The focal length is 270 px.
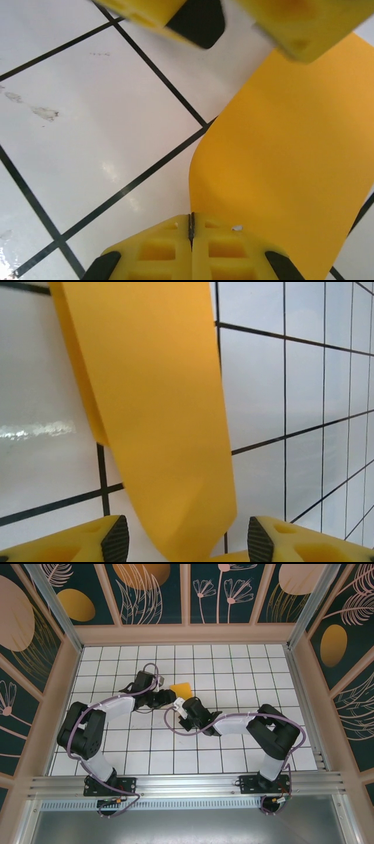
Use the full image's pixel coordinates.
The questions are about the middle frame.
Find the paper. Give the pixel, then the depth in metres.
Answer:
(165,403), 0.166 metres

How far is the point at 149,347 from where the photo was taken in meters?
0.157

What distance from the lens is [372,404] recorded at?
49.6 cm

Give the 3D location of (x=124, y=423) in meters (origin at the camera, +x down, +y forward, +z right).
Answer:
(0.001, 0.148, -0.035)

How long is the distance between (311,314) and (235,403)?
169mm

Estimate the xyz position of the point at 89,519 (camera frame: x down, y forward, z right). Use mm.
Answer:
(52, 139, -52)

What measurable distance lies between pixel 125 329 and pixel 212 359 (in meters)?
0.071

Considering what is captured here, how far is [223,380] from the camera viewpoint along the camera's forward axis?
20.8 cm

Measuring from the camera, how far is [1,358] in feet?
0.364

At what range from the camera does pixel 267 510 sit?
0.261m

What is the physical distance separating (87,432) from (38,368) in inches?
1.47

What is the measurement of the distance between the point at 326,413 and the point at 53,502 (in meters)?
0.337

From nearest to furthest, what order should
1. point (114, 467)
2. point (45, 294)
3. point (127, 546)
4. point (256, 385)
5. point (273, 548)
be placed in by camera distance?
point (273, 548), point (127, 546), point (45, 294), point (114, 467), point (256, 385)

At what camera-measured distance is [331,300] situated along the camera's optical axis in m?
0.342

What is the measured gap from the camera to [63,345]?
12.8 cm

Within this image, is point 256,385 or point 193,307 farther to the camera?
point 256,385

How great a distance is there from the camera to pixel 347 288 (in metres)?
0.377

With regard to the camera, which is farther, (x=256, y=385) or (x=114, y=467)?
(x=256, y=385)
